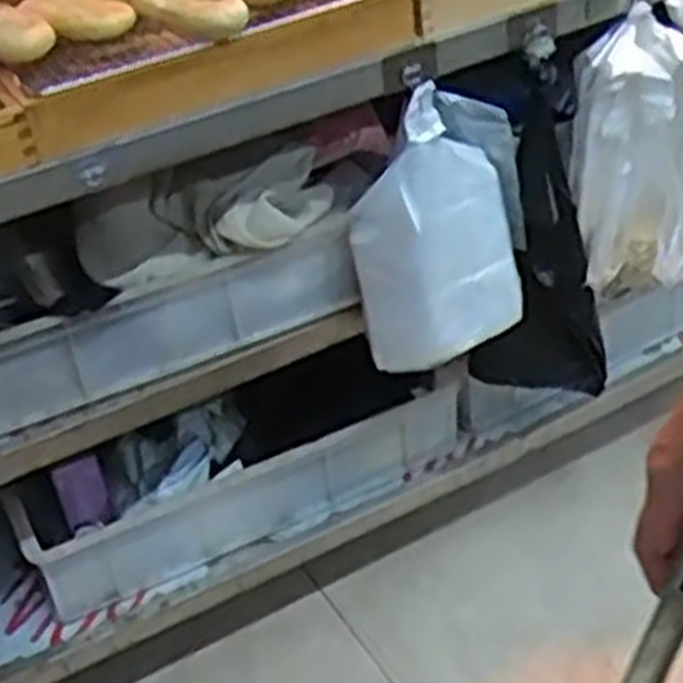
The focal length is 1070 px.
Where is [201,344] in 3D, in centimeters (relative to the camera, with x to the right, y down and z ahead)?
(-15.5, 0.3, 118.2)

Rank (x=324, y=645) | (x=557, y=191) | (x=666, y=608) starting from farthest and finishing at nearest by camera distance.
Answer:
(x=324, y=645) → (x=557, y=191) → (x=666, y=608)

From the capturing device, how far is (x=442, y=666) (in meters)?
1.467

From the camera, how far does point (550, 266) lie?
127.2 cm

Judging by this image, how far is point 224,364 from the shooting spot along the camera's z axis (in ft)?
3.963

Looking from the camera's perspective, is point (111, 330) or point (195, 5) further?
point (111, 330)

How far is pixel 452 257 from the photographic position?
117.9 cm

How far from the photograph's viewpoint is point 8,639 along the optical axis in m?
1.337

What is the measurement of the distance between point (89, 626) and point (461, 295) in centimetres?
61.3

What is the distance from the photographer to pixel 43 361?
1.110 meters

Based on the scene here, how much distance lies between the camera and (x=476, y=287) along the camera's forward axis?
1214mm

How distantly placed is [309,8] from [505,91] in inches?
9.90

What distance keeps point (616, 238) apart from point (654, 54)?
21.9cm

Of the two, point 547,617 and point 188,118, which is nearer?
point 188,118

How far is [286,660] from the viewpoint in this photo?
1472mm

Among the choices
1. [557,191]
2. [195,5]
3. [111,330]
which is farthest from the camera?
[557,191]

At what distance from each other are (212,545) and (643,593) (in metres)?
0.600

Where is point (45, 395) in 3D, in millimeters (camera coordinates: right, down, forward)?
(-314, 57, 1129)

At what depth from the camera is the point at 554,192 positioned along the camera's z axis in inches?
49.09

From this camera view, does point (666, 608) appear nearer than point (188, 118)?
Yes

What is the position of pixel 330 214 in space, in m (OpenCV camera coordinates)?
(-0.012, -0.146, 1.216)

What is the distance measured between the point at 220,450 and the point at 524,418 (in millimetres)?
435

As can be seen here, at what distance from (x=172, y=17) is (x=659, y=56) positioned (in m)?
0.568
